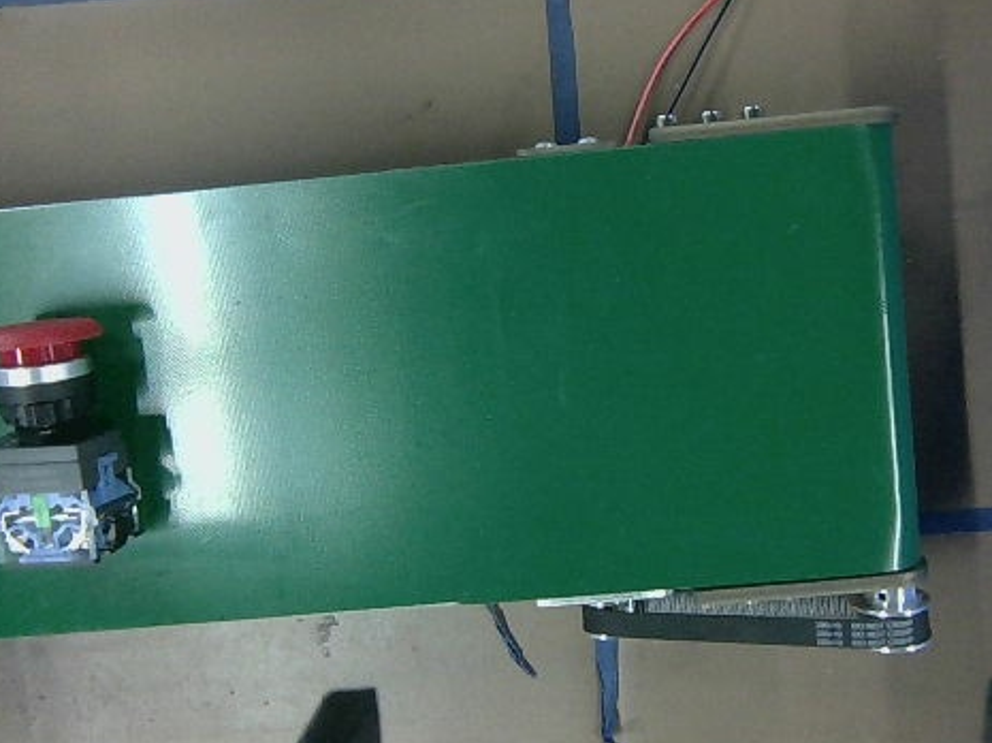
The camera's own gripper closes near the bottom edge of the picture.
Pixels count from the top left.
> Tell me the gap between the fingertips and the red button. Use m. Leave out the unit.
0.265
